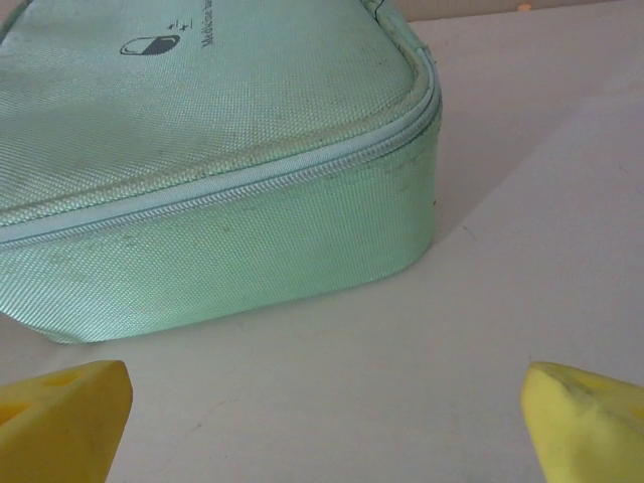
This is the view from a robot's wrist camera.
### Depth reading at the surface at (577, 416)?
0.075 m.

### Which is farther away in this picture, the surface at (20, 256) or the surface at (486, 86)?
The surface at (486, 86).

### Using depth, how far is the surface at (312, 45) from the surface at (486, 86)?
0.175 m.

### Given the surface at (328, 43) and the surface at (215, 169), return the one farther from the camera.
The surface at (328, 43).

